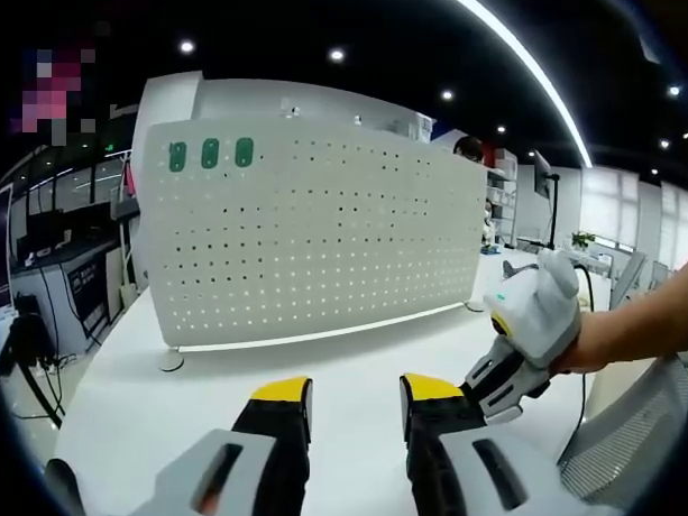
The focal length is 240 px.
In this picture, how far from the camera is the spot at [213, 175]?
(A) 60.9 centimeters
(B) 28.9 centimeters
(B)
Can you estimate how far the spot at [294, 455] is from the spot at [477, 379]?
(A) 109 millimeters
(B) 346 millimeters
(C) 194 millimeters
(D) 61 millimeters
(C)
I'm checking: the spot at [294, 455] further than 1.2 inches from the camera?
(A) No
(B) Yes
(B)
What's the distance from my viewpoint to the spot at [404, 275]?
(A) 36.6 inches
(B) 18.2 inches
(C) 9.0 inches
(B)
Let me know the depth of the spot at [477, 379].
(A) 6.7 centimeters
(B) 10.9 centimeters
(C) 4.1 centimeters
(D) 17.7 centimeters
(D)
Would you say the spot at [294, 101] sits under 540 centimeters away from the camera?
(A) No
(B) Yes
(B)
